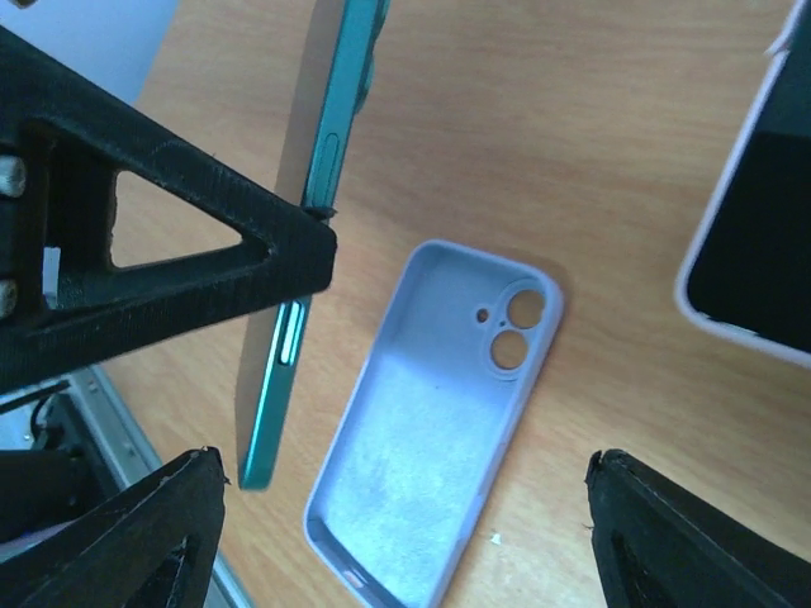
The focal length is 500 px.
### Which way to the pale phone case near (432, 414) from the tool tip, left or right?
right

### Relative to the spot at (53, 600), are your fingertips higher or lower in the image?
higher

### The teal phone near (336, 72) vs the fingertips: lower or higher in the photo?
higher

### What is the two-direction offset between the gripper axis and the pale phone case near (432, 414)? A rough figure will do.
right 1 centimetre, down 7 centimetres

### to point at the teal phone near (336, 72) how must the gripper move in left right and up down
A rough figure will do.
left 2 centimetres, up 7 centimetres

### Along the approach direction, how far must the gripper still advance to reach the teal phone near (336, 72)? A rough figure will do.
5 centimetres

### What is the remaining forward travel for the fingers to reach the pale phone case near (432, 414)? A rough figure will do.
10 centimetres

